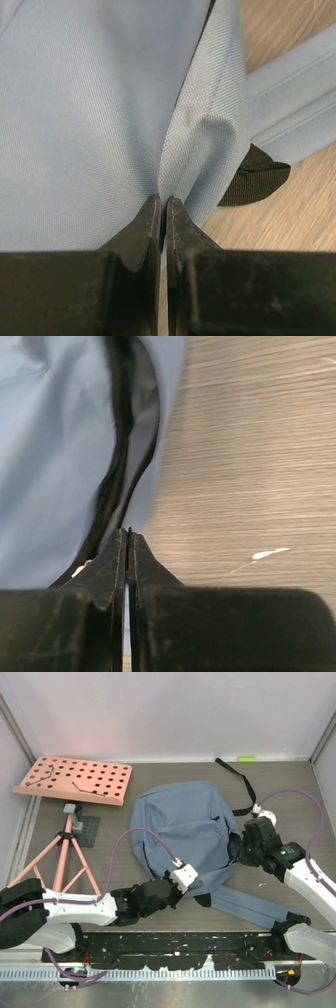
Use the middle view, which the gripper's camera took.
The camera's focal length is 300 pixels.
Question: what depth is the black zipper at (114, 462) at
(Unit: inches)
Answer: Maybe 9 inches.

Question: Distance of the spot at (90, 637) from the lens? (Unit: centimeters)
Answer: Depth: 4 centimeters.

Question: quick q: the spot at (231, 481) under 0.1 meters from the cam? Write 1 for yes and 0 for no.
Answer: 0

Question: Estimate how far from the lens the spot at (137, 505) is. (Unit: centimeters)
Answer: It's roughly 24 centimeters from the lens.

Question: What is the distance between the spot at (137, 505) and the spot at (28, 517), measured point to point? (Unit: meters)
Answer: About 0.09 meters, straight-line.

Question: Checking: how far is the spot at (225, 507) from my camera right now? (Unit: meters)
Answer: It's roughly 0.25 meters from the lens.

